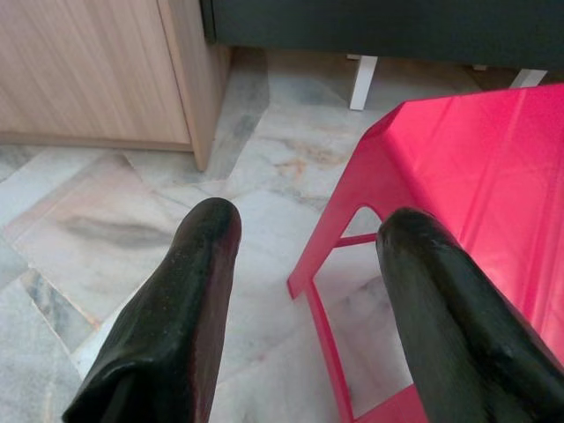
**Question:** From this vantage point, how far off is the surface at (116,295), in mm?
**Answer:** Roughly 655 mm.

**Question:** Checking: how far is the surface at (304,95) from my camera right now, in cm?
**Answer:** Close to 100.7 cm.

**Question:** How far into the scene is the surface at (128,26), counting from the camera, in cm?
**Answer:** The camera is 54.8 cm from the surface at (128,26).

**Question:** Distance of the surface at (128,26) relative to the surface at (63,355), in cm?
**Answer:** About 54.6 cm apart.

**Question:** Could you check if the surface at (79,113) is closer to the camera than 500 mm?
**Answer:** No.

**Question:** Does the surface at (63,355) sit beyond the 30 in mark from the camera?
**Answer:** No.

